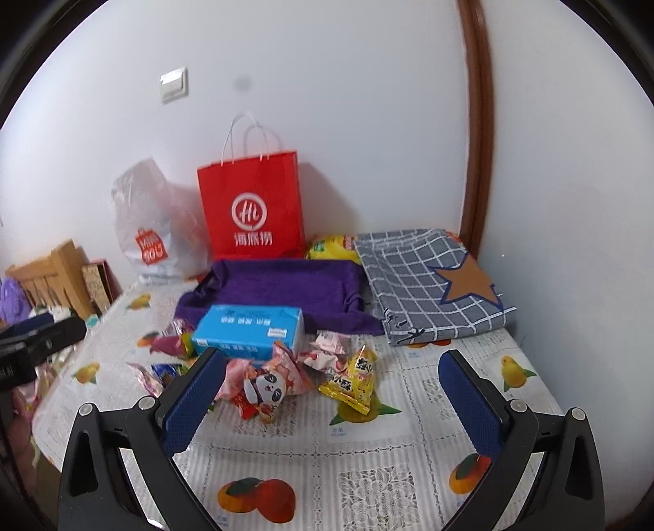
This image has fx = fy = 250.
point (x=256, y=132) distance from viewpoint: 52.5 cm
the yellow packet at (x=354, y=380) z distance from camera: 28.2 cm
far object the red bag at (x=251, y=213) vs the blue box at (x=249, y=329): the red bag
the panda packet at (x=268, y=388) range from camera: 24.8 cm
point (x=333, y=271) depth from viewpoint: 55.9 cm
